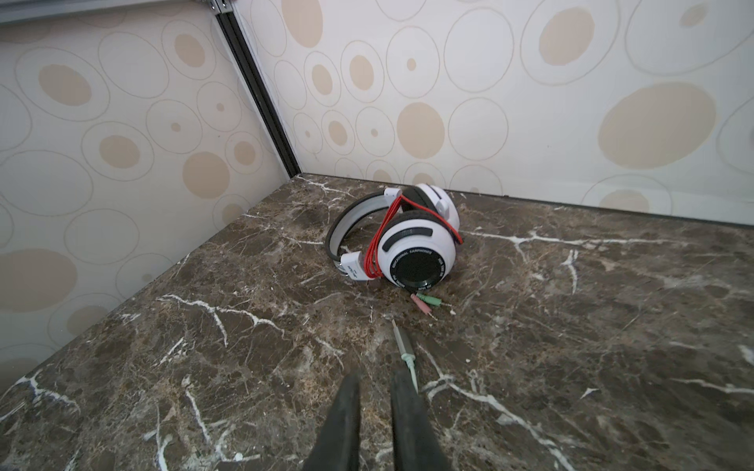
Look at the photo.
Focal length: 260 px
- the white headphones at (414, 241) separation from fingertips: 8.5 inches.
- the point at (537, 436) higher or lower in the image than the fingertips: Lower.
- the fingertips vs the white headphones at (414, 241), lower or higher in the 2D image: Lower.
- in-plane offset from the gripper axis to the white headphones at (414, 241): Right by 1.8 inches; down by 2.2 inches.
